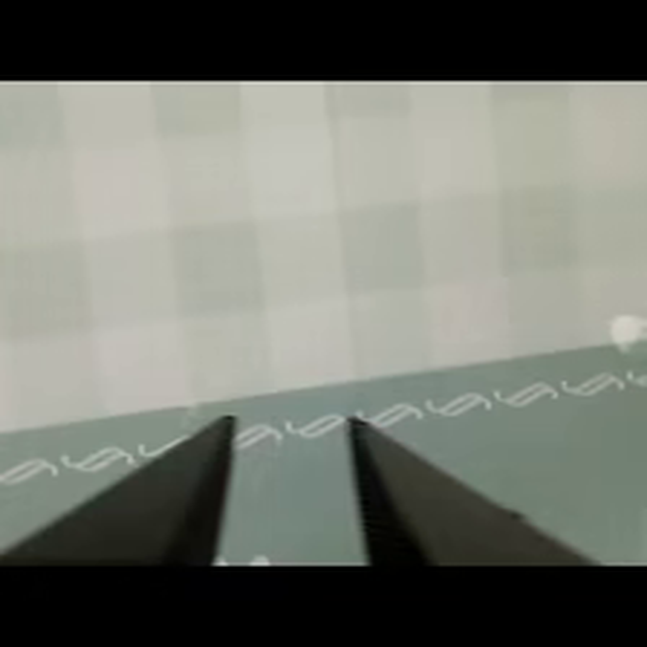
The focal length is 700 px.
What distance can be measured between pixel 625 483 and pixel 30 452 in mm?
291

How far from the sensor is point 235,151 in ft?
1.030

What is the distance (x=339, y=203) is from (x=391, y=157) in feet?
0.106

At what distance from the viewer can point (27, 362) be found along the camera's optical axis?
31.3 cm

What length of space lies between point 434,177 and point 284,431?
0.140 metres

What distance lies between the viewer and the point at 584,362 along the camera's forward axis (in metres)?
0.345

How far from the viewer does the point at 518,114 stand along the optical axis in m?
0.327

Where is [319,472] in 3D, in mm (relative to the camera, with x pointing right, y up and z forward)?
(8, -66, 334)

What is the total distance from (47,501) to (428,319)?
197 mm

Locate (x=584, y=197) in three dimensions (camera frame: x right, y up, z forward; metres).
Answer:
(0.137, 0.066, 0.336)

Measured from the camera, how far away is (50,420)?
31.6cm

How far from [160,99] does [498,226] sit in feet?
0.549

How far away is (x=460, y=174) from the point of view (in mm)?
327

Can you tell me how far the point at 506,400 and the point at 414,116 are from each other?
0.144m

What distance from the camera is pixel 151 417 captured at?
12.66 inches

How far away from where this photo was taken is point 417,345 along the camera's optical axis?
33.4 cm

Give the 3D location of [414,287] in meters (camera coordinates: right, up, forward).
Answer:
(0.054, 0.023, 0.331)

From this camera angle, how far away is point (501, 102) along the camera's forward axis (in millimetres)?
325
